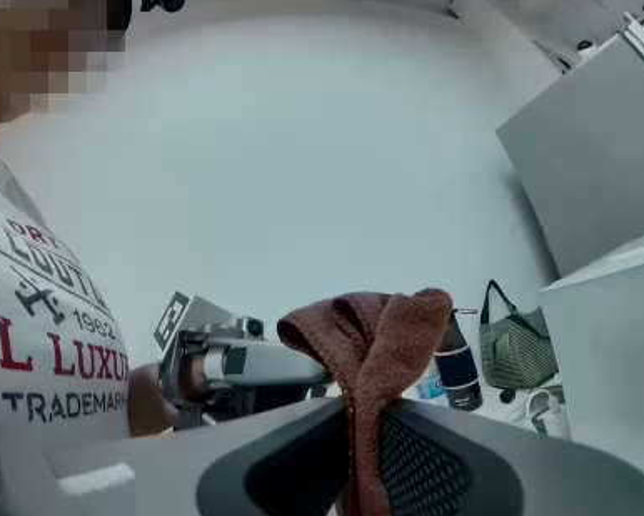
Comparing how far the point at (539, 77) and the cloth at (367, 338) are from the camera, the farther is the point at (539, 77).
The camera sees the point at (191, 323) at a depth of 8.7in.
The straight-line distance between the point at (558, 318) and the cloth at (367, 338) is 9.6in.
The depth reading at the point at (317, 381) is 6.0in.
